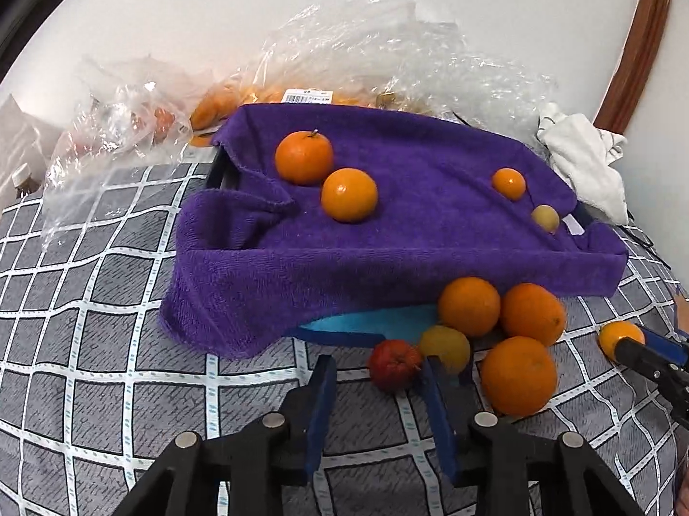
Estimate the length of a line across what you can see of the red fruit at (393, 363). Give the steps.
Actual span ~ 2.3 cm
Opposite edges: (382, 390), (404, 341)
Span in pixels = sqrt((404 - 382)**2 + (390 - 341)**2) = 54 px
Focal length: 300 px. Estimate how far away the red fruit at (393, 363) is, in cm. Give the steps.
Depth = focal length * actual span / span in pixels = 300 * 2.3 / 54 = 12.8 cm
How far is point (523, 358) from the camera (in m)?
0.122
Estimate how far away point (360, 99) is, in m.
0.311
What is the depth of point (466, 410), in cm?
8.1
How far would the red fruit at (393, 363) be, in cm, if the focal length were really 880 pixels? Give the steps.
Depth = focal length * actual span / span in pixels = 880 * 2.3 / 54 = 37.5 cm
